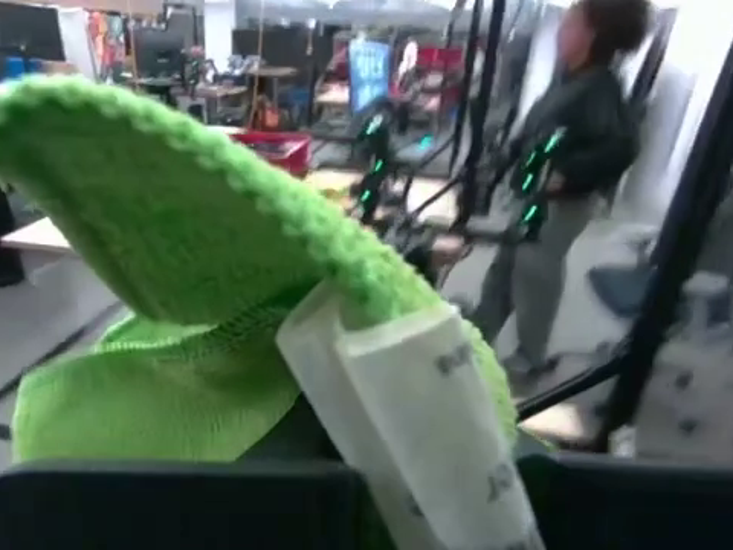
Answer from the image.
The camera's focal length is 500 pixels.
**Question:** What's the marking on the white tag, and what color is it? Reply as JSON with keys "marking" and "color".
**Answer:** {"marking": "printed text", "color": "dark gray"}

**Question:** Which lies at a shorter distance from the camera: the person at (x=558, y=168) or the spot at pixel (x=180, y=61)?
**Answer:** The person at (x=558, y=168).

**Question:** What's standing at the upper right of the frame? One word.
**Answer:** Person

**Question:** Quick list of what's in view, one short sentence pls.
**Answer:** A green cloth with a white tag, black gripper jaws, robot arms with green lights, a standing person, desks, monitors and a red bin.

